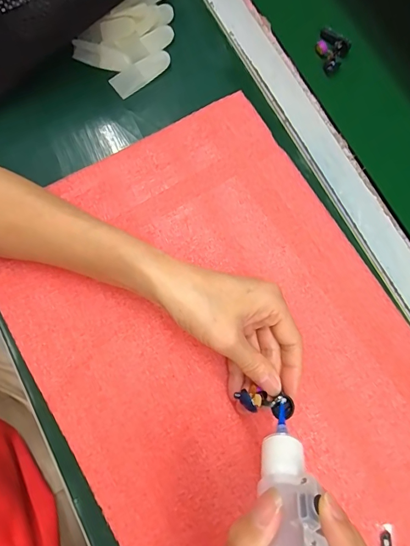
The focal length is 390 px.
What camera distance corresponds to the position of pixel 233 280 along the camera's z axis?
255mm

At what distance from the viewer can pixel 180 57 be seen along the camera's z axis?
1.191ft

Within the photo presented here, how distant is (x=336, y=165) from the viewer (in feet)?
1.143

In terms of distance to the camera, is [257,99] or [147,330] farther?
[257,99]

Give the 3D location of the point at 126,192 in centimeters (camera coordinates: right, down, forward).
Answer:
(-6.6, -6.8, 32.6)

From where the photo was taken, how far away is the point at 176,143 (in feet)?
1.109

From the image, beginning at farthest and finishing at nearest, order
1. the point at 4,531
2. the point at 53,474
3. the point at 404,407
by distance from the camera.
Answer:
the point at 53,474 → the point at 404,407 → the point at 4,531

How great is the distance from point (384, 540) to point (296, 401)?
0.109 meters

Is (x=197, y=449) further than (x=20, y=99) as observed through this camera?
No

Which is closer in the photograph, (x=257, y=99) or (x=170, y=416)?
(x=170, y=416)

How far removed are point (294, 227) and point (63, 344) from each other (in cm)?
20.6

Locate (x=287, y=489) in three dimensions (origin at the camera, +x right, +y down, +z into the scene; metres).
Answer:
(0.042, 0.110, 0.198)

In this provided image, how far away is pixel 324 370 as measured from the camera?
298mm

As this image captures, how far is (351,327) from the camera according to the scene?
306 mm

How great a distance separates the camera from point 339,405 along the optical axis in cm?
29.2

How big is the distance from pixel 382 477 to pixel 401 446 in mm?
26

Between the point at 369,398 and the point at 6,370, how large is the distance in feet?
1.204

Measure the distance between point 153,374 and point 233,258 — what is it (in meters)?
0.111

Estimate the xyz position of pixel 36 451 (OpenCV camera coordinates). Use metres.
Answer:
(-0.154, 0.164, 0.356)

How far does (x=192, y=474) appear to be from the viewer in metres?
0.279

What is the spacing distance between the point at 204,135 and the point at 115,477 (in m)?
0.281

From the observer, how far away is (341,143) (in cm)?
35.4

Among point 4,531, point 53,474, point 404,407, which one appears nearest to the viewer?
point 4,531
